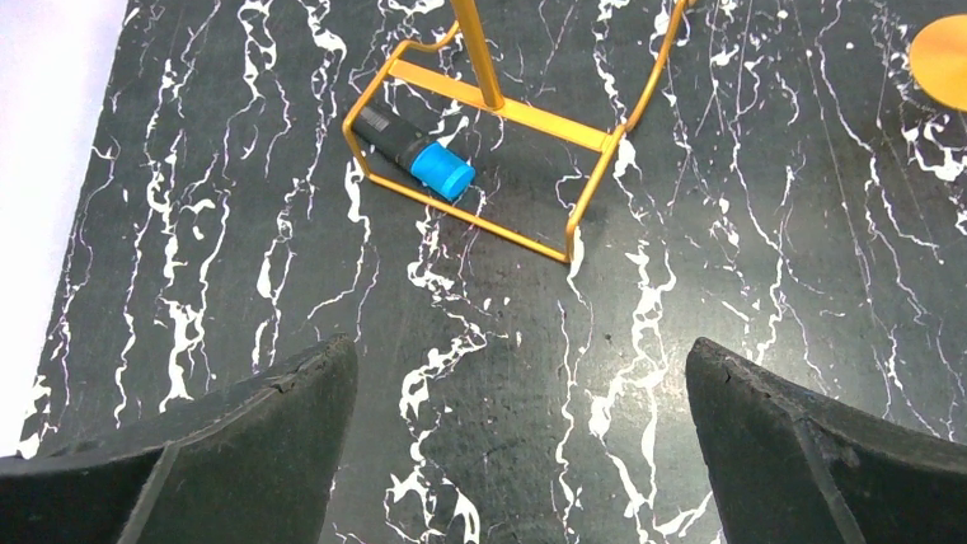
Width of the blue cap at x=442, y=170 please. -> 26mm
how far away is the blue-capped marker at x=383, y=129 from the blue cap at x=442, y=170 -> 55mm
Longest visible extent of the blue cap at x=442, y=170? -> 37mm
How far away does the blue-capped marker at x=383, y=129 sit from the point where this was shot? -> 360mm
